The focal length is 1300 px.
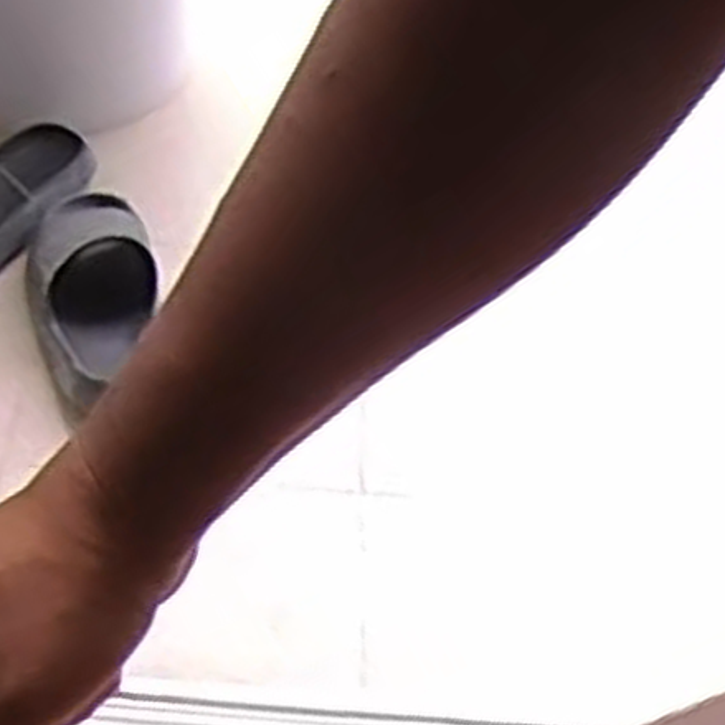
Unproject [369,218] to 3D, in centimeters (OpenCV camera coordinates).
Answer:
(0.1, -3.8, 35.3)

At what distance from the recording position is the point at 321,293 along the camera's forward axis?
36.1cm

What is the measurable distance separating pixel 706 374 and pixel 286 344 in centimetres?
167.4

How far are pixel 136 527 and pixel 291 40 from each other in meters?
1.517

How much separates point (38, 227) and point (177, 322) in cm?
87.4

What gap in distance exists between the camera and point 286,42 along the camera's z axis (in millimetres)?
1797

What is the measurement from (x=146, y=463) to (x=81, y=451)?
0.018 metres

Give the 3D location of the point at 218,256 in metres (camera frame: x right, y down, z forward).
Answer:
(-0.040, -0.029, 0.359)

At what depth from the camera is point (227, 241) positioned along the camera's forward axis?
358 millimetres

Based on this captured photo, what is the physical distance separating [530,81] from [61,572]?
0.178m

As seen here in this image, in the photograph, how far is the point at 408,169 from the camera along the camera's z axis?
34.7cm

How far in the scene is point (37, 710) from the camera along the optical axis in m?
0.348

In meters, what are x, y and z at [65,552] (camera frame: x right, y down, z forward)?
(-0.082, 0.052, 0.351)

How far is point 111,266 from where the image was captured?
1112 millimetres

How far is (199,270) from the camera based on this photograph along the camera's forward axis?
362 millimetres

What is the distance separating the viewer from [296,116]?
34.4cm

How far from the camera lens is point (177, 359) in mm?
357
